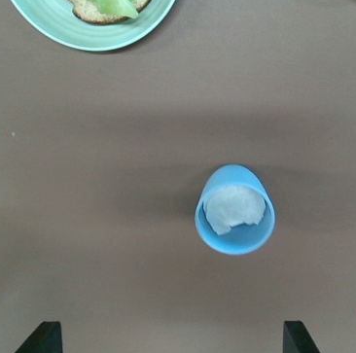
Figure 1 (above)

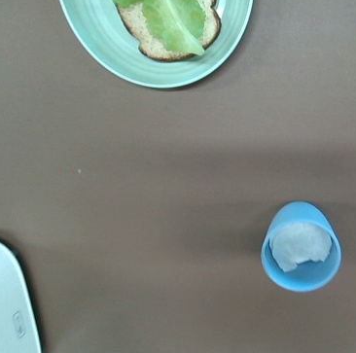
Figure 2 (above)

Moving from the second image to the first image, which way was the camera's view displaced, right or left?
Right
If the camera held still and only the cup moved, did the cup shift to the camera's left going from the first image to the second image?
No
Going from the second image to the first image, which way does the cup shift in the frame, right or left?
Left
